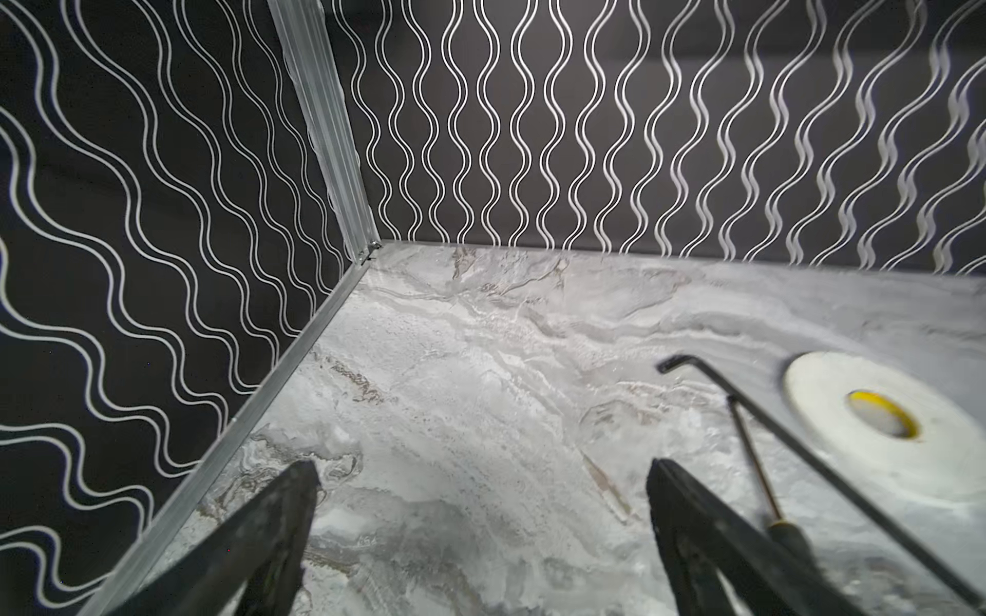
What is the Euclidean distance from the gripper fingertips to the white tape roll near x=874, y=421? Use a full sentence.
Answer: The white tape roll near x=874, y=421 sits 0.354 m from the gripper's fingertips.
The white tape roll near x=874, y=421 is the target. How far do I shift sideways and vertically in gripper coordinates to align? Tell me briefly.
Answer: The gripper should go 0.306 m right and 0.120 m down.
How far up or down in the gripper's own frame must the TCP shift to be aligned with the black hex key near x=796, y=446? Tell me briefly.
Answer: The gripper should go 0.126 m down.
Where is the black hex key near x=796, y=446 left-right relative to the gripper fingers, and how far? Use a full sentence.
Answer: The lateral shift required before the jaws line up with the black hex key near x=796, y=446 is 0.235 m right.
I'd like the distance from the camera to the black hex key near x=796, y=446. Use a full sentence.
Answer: The distance from the camera to the black hex key near x=796, y=446 is 0.257 m.
